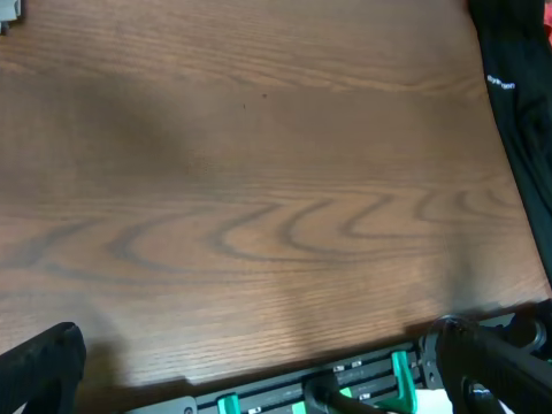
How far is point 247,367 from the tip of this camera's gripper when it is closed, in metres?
0.382

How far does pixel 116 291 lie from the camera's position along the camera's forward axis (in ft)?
1.338

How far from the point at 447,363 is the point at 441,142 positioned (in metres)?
0.629

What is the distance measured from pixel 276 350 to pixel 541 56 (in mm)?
804

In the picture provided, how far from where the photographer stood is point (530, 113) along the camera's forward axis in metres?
0.731

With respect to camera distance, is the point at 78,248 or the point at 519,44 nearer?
the point at 78,248

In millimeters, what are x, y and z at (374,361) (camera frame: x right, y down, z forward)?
(127, 201, 489)

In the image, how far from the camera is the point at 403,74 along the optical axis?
66.1 centimetres

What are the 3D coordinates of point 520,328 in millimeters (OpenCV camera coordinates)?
(294, 146, 457)

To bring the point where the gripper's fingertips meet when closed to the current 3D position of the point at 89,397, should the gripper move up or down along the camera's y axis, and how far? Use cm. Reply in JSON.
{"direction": "down", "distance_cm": 16.3}

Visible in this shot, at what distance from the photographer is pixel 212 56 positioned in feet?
1.724

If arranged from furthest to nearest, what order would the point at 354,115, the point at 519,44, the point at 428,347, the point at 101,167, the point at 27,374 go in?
the point at 519,44
the point at 354,115
the point at 428,347
the point at 101,167
the point at 27,374

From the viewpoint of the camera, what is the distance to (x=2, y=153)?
397 millimetres

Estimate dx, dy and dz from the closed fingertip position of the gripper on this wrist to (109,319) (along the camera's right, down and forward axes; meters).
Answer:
(-0.177, 0.088, 0.304)

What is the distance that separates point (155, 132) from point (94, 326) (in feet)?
0.783

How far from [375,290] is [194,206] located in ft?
0.913

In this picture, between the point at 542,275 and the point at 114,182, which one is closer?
the point at 114,182

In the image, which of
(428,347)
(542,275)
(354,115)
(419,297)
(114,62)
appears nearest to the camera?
(114,62)

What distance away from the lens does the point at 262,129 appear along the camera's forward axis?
0.529 m

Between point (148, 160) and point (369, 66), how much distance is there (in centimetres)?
40.5

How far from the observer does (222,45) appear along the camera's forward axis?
53.7 cm

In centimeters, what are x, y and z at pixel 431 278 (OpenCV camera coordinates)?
(23.7, 11.0, 57.6)

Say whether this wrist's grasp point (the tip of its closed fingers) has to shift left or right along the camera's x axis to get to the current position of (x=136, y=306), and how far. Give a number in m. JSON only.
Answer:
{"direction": "left", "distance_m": 0.152}

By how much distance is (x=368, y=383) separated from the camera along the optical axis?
18.80 inches

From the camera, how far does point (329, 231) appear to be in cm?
52.9

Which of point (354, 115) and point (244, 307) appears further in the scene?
point (354, 115)

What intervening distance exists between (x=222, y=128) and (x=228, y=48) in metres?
0.128
